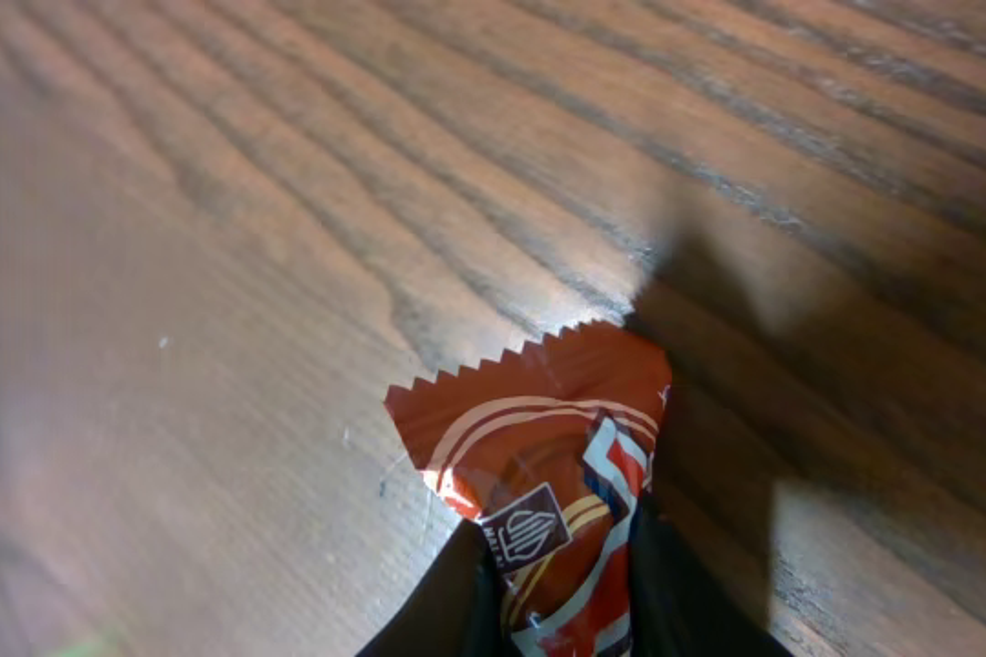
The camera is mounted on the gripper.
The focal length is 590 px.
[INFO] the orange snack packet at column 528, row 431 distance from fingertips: 0.024 m
